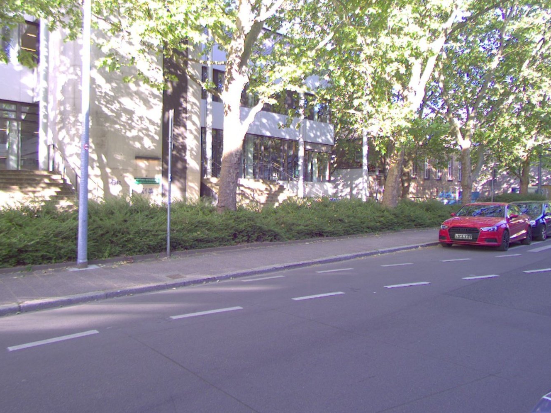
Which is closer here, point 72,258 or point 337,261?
point 72,258

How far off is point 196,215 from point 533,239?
12.6m

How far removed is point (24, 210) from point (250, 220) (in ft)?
18.3

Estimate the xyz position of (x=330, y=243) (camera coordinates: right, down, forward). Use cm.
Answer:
(158, 105, 1256)

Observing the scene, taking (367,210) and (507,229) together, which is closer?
(507,229)

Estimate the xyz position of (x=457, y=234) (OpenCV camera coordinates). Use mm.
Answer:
(5456, 792, 13335)

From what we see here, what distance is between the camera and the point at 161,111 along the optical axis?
58.6ft

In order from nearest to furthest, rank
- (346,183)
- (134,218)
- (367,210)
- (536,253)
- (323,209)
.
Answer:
1. (134,218)
2. (536,253)
3. (323,209)
4. (367,210)
5. (346,183)

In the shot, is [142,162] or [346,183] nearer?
[142,162]

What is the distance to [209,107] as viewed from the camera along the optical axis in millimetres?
21050

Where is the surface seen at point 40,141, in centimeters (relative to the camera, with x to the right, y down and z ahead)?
(-918, -245, 1510)

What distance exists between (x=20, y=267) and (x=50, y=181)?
28.6 feet

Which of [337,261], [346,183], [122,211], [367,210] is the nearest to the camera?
[122,211]

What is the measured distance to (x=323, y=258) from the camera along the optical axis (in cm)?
1017

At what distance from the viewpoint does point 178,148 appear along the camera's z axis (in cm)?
1866

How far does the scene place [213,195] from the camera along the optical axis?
12.9 meters

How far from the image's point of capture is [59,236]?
25.8 ft

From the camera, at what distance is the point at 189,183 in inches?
755

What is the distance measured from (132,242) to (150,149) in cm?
961

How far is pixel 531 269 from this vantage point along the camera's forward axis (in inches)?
369

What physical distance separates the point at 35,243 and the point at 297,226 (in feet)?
24.8

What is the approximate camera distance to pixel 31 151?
2009 cm

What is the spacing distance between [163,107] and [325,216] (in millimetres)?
8975
